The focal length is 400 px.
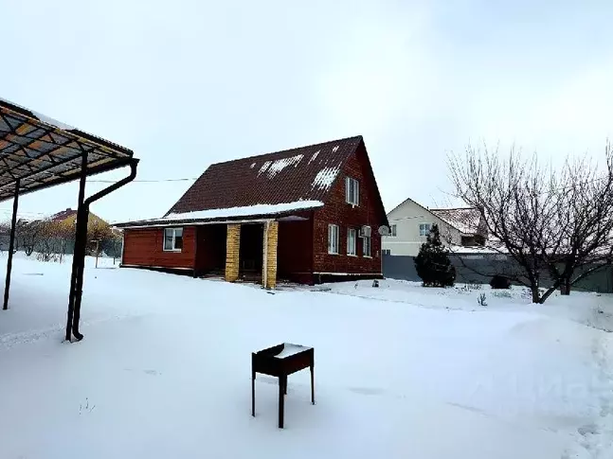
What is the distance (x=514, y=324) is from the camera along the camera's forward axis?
27.9 feet

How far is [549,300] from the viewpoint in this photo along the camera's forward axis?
1412 centimetres

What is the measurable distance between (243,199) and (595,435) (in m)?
17.1

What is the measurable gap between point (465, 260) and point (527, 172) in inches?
561

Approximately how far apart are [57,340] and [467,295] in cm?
1404

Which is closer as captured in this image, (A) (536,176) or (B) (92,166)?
(B) (92,166)

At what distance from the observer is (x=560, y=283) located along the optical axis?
13568 millimetres

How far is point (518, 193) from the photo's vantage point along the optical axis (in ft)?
45.0

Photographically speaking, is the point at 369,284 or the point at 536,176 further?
the point at 369,284

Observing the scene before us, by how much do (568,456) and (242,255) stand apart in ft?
53.7

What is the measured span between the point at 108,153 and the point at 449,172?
1225cm

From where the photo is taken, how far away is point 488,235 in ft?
49.1

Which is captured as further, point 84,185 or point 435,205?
point 435,205

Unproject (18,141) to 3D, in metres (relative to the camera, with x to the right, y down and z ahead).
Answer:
(-4.70, -1.44, 5.79)

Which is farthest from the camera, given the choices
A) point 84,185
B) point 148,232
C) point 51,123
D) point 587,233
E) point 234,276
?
point 148,232

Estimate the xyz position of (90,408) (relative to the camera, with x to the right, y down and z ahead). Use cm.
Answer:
(-210, 174, 356)

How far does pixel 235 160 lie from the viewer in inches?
927

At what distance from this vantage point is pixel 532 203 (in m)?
13.6

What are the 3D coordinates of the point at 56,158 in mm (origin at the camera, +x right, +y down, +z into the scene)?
(-4599, -1309, 6626)

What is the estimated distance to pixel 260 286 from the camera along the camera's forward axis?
14723mm

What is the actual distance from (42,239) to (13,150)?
24.5m

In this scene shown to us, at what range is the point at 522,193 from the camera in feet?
44.9

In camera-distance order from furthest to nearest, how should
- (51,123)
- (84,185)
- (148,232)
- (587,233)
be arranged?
(148,232) > (587,233) > (84,185) > (51,123)
